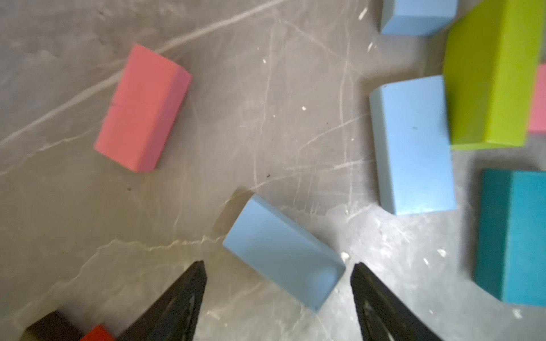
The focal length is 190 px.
[request] how far is the light blue block at column 283, row 250 away from the gripper tips
(Unit: cm)
[reply] around 1.1cm
[request] To reach the coral block at column 141, row 108, how far do I go left or right, up or down, forward or back? (Unit: cm)
[reply] left: 7.0cm, up: 6.7cm, forward: 4.0cm
[request] how much do we shift the wrist sideways to center the fingers on the dark brown block at column 53, row 327
(Unit: cm)
[reply] left: 14.0cm
[request] I'd like to know the vertical offset, gripper frame, from my fingers' line to the dark brown block at column 53, row 327. (Unit: cm)
[reply] down: 5.2cm
